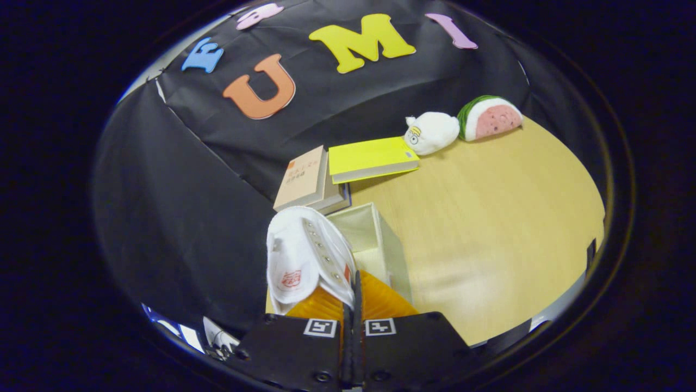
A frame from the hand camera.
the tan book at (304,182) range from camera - 0.49 metres
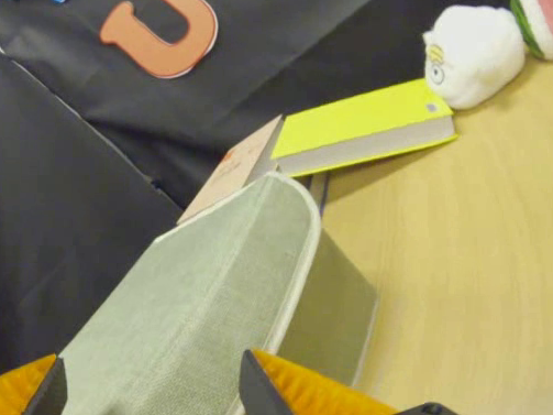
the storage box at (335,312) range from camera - 0.25 metres
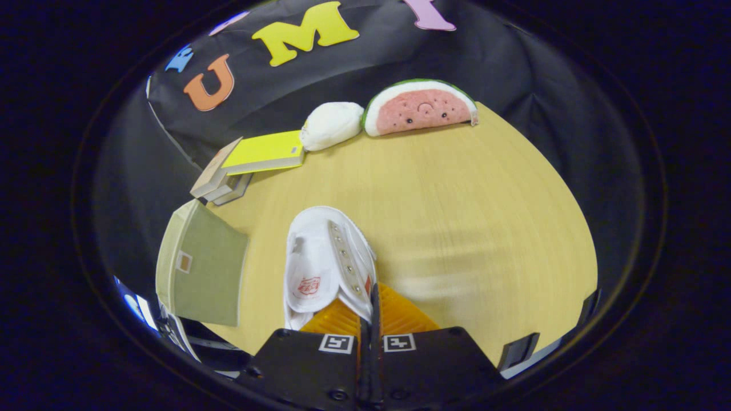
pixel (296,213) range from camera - 0.38 metres
